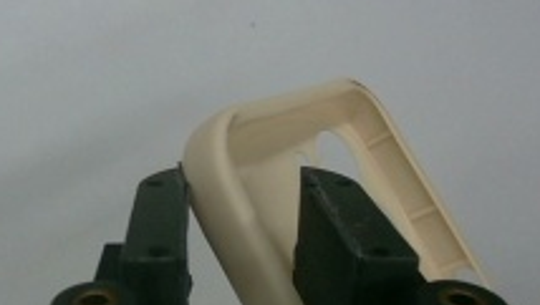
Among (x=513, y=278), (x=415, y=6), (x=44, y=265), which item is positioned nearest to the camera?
(x=44, y=265)

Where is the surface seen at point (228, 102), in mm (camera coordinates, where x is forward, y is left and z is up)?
(281, 22, 25)

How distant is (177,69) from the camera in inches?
11.12

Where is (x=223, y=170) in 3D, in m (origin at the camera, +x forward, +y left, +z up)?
(0.109, 0.010, -0.004)

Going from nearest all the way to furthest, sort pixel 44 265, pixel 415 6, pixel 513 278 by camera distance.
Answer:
pixel 44 265
pixel 513 278
pixel 415 6

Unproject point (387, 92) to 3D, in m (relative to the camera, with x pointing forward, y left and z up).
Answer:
(0.321, -0.064, 0.034)

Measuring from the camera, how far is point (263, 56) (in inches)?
12.02

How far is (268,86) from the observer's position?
11.60 inches

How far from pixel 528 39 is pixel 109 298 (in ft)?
1.244

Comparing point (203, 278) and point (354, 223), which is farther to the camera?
point (203, 278)

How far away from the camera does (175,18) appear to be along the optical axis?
0.985ft

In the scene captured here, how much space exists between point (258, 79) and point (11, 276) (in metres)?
0.159

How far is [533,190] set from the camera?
1.040ft

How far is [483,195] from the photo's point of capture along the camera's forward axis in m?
0.304

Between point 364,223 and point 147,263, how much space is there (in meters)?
0.034

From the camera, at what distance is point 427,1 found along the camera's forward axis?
37.4 cm

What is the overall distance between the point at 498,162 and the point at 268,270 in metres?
0.253

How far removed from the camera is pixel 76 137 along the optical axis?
0.795 feet

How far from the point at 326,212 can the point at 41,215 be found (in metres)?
0.165

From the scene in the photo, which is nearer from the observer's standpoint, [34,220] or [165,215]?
[165,215]

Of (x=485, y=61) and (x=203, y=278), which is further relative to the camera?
(x=485, y=61)

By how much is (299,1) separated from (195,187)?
0.817 feet

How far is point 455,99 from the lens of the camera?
0.334 meters
